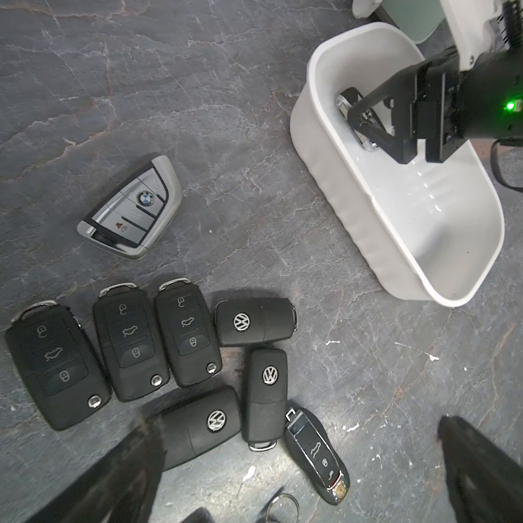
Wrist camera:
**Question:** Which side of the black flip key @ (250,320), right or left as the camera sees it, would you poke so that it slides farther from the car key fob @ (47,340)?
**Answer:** left

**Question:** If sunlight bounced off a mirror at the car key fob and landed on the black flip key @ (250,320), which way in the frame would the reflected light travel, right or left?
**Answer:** right

